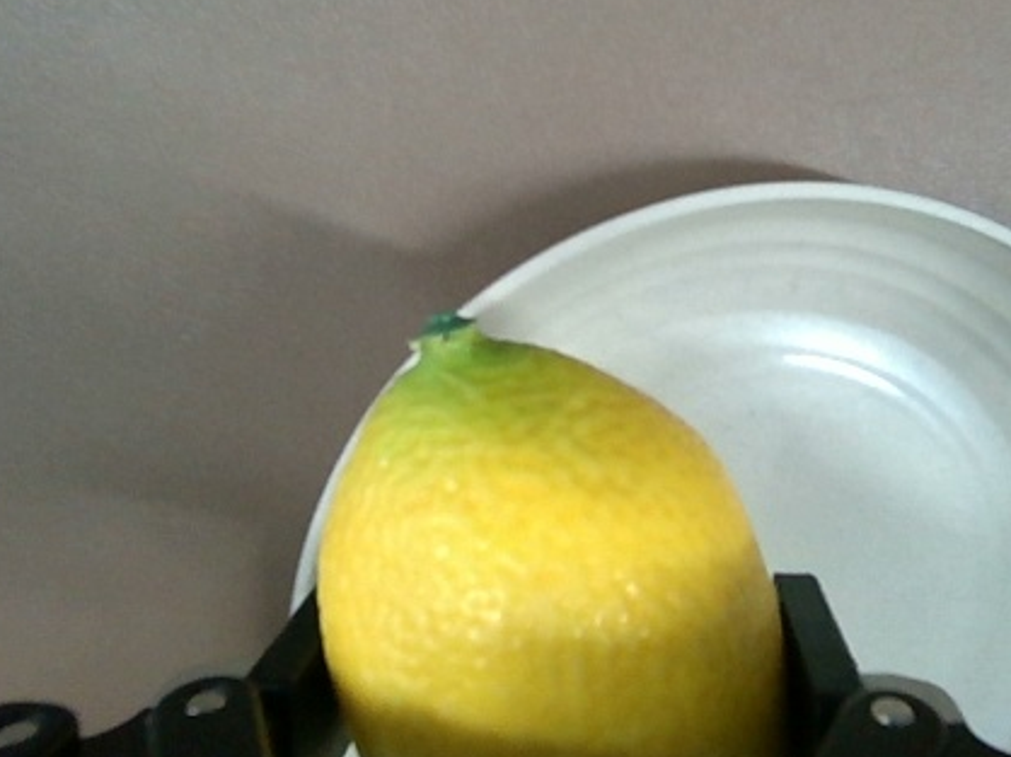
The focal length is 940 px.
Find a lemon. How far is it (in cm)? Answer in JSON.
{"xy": [555, 632], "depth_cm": 11.2}
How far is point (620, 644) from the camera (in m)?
0.11
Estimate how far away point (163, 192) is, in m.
0.19
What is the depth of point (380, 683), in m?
0.12
